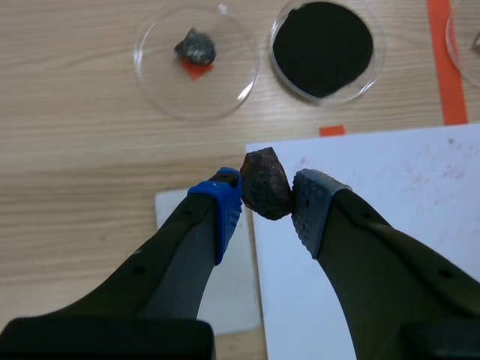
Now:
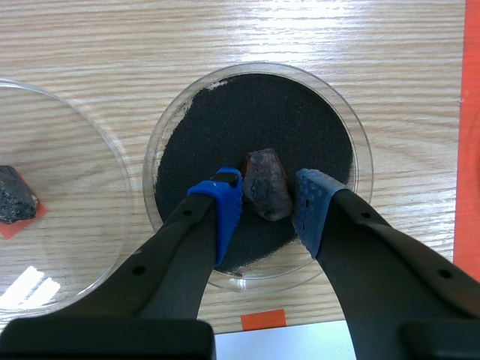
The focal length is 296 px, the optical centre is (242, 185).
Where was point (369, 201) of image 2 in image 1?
[385, 63]
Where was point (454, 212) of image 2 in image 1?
[435, 71]
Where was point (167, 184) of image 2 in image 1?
[277, 52]
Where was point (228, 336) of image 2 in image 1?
[310, 141]
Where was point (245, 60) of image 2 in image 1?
out of view
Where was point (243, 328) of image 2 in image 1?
[320, 135]
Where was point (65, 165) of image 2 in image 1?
[225, 43]
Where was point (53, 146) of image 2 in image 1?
[219, 34]
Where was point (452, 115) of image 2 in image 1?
[425, 19]
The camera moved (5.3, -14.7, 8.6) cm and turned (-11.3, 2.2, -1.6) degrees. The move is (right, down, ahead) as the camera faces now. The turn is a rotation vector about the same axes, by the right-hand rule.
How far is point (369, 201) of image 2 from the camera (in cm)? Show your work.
Same point in image 1: (385, 63)
Lens distortion: small
Without the rotation = (385, 63) rotated by (11.3, -2.2, 1.6) degrees = (390, -5)
Parallax in y = -5 - 201 = -206 px
Pixels from centre = -5 - 185 = -190 px
Depth = (focal length · move down - pixels from centre · move ahead) / parallax = (296 · (-14.7) - (-190) · 8.6) / (-206) = (-4351.2 - (-1634)) / (-206) = -2717.2 / (-206) = 13.2 cm
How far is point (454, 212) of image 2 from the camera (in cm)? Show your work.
Same point in image 1: (435, 71)
Lens distortion: small
Without the rotation = (435, 71) rotated by (11.3, -2.2, 1.6) degrees = (442, 8)
Parallax in y = 8 - 212 = -204 px
Pixels from centre = 8 - 185 = -177 px
Depth = (focal length · move down - pixels from centre · move ahead) / parallax = (296 · (-14.7) - (-177) · 8.6) / (-204) = (-4351.2 - (-1522.2)) / (-204) = -2829 / (-204) = 13.9 cm
